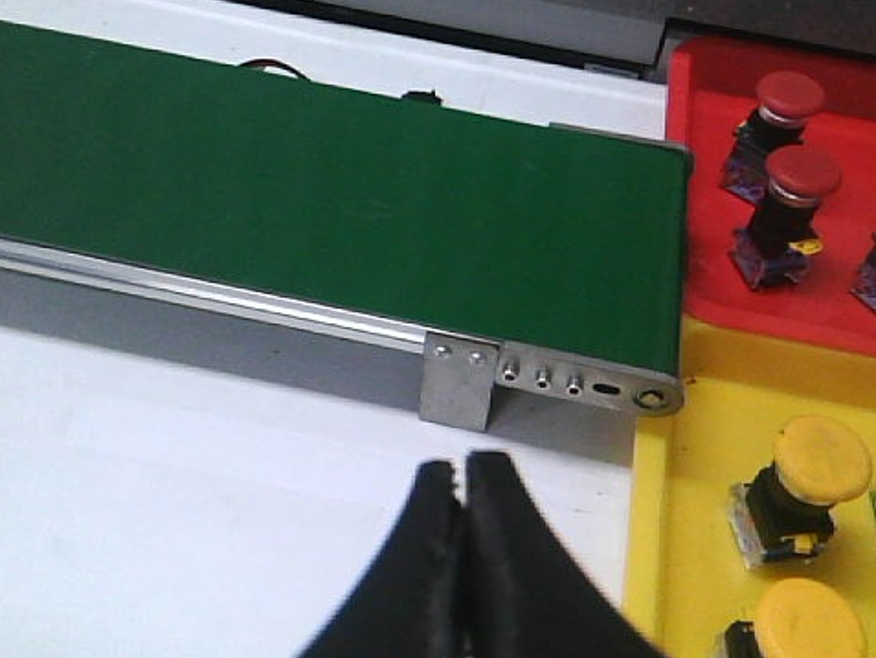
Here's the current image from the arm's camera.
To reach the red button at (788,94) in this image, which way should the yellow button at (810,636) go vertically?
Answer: up
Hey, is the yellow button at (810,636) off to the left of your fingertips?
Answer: no
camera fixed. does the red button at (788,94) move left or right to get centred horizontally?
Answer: left
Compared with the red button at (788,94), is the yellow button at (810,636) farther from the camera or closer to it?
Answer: closer
